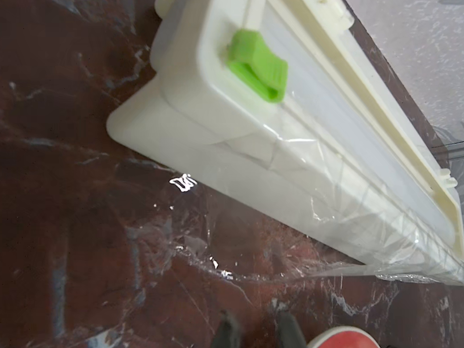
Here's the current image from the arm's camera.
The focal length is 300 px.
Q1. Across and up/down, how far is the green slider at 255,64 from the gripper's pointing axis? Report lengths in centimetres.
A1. It's 0.1 cm to the left and 7.2 cm up.

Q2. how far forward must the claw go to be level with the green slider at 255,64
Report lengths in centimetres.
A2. Something like 2.7 cm.

